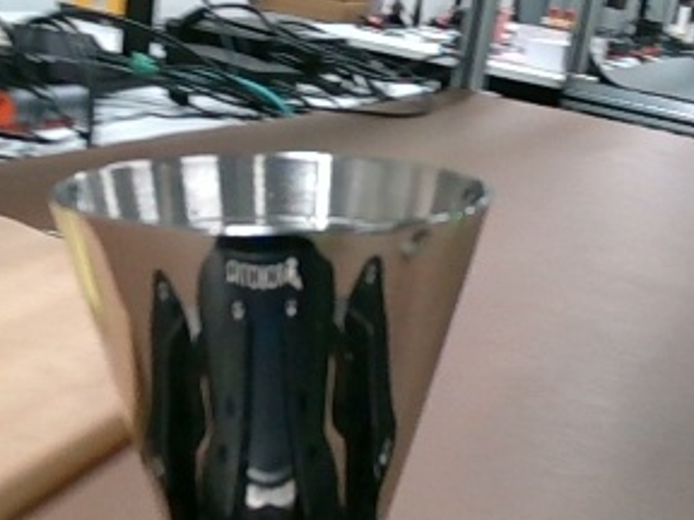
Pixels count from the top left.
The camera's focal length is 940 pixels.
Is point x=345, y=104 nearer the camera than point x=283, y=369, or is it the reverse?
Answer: Point x=283, y=369.
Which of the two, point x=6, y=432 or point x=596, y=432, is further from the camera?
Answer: Point x=596, y=432.
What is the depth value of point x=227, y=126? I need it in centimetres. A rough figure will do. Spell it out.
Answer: Ninety centimetres.
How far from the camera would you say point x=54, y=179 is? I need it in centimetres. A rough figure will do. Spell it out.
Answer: Sixty-two centimetres.
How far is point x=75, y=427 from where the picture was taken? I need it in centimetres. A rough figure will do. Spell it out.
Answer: Thirty-one centimetres.
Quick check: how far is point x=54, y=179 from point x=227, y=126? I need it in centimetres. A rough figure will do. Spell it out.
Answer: Thirty-one centimetres.
